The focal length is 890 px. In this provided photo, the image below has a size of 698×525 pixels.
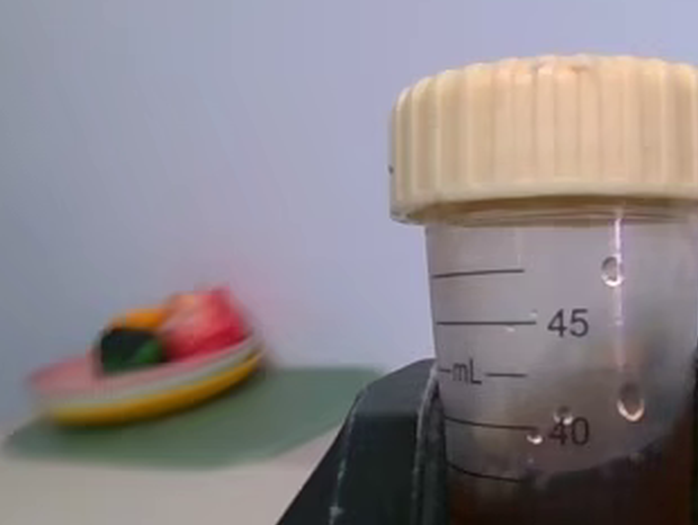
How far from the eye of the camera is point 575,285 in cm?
7.6

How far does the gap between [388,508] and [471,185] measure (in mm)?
27

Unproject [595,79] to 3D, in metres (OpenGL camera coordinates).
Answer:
(0.020, 0.015, -0.072)

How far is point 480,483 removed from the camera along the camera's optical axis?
80 mm

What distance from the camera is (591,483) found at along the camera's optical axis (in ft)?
0.248

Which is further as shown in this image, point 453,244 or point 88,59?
point 88,59

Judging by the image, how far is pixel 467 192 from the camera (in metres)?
0.075

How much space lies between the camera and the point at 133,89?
840 millimetres

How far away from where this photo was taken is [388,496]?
0.225ft

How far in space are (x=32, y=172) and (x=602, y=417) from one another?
91.5cm

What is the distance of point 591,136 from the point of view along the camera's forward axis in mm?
72

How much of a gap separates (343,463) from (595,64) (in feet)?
0.128

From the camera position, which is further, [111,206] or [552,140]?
[111,206]

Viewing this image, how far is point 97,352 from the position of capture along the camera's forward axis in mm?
814

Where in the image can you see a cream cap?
(568, 143)

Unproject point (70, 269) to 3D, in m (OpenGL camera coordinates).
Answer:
(-0.272, -0.008, -0.931)

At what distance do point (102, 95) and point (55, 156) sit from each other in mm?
88
